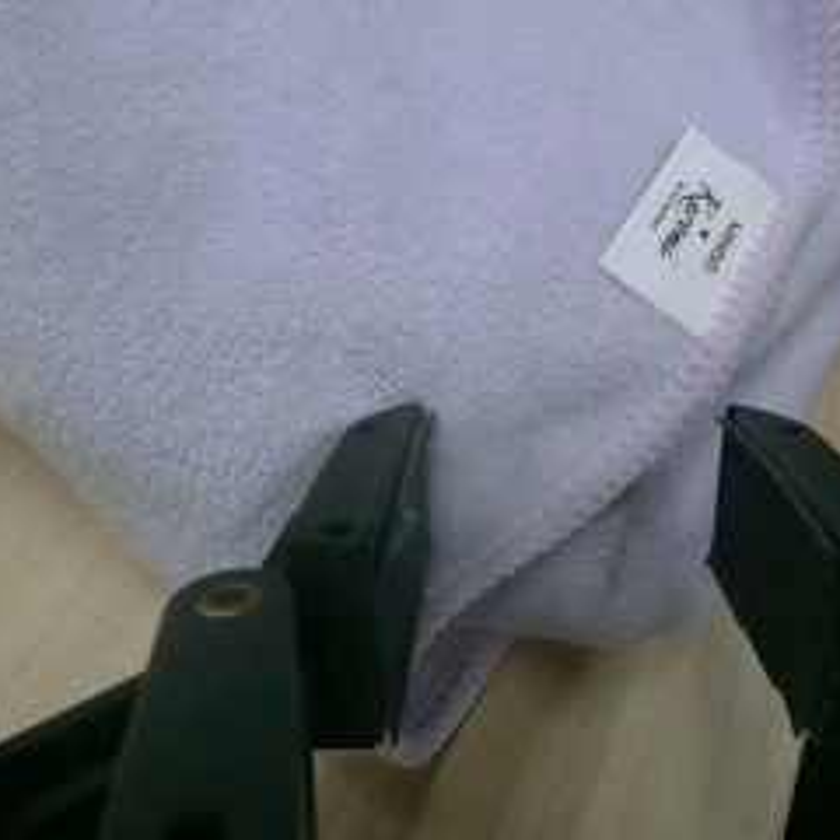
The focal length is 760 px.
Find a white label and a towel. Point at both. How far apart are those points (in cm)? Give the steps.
White label: at (677, 250), depth ≈ 10.3 cm
Towel: at (225, 222), depth ≈ 9.8 cm
Gap across the image ≈ 6.0 cm
Depth gap = 10.3 - 9.8 = 0.5 cm
Distance = √(gap across the image² + depth gap²) = √(6.0² + 0.5²) = 6.0 cm
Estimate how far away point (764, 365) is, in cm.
11.1
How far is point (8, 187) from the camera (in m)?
0.108
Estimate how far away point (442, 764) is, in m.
0.108
